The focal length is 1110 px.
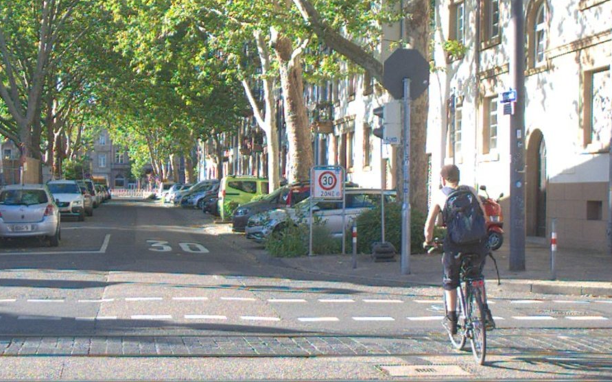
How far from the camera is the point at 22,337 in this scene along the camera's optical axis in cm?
1158

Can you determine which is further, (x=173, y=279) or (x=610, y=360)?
(x=173, y=279)

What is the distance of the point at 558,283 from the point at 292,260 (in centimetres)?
616

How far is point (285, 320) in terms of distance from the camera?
13.6 meters

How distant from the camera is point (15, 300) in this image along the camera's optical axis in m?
15.3

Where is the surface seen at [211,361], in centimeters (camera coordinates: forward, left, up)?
(1026, 88, -150)

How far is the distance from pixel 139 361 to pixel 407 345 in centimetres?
300

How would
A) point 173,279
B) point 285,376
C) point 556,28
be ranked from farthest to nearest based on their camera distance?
point 556,28, point 173,279, point 285,376

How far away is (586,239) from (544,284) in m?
7.98

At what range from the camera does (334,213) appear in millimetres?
28164

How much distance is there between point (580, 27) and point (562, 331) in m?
15.0

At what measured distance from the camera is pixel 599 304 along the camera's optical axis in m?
16.0

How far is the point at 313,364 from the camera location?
32.6 ft

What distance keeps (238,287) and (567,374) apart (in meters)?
8.12

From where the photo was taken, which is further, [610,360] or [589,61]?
[589,61]

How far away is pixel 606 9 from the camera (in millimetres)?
25133

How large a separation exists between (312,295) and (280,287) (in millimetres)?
1347

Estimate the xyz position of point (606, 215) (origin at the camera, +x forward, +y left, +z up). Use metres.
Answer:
(25.05, -6.60, -0.51)

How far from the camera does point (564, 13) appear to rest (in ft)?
90.2

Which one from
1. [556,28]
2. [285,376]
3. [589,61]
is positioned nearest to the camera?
[285,376]

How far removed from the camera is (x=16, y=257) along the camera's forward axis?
23307mm

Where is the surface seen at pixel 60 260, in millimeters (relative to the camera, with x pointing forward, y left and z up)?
(22278, 5006, -1365)

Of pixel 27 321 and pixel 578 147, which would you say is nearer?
pixel 27 321
